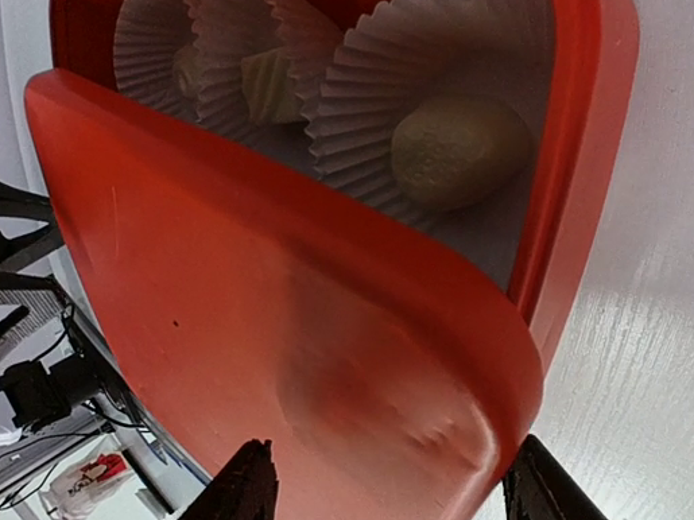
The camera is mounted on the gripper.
* **fingertips to the cream-white chocolate at x=458, y=147 along approach axis:** 4.2 cm
* **lateral correction for the cream-white chocolate at x=458, y=147:** 1.7 cm to the right
* **Gripper-view vertical move to the cream-white chocolate at x=458, y=147:** Up
